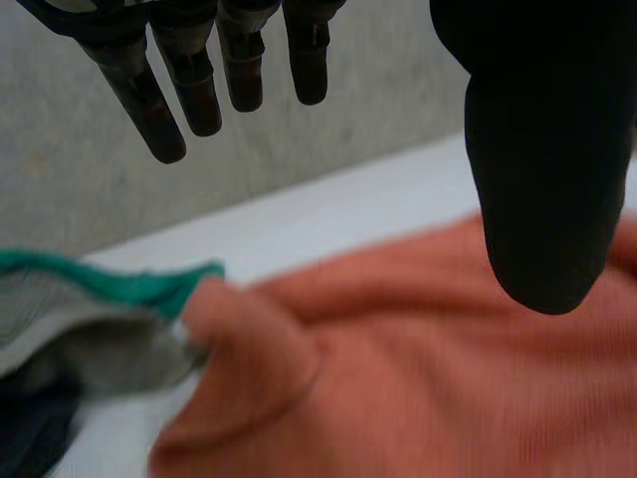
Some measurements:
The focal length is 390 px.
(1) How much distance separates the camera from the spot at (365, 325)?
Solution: about 28.9 centimeters
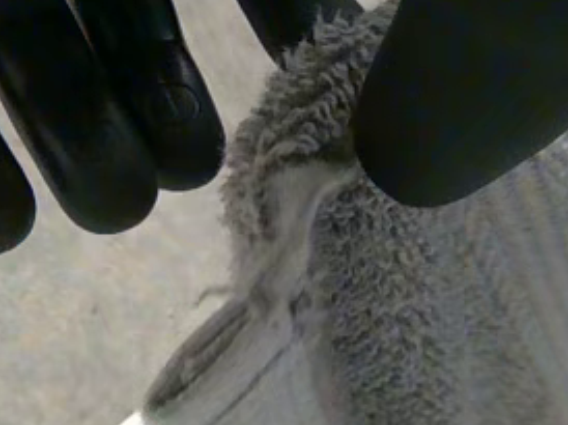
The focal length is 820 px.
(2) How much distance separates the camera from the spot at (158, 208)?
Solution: about 74.9 centimeters
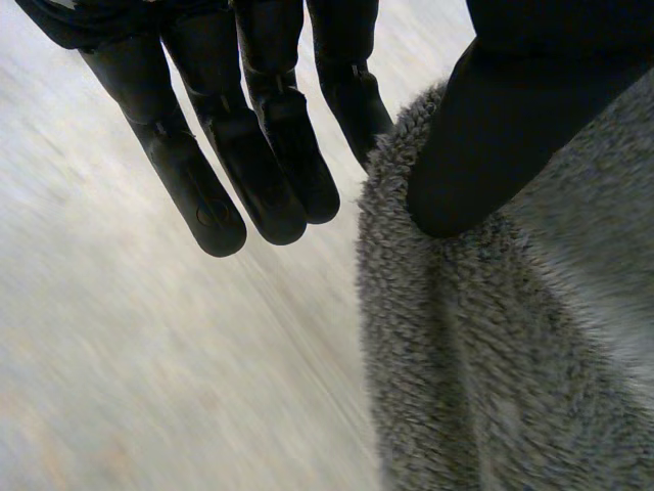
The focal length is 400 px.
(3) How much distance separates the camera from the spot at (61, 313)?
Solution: about 50.1 centimeters
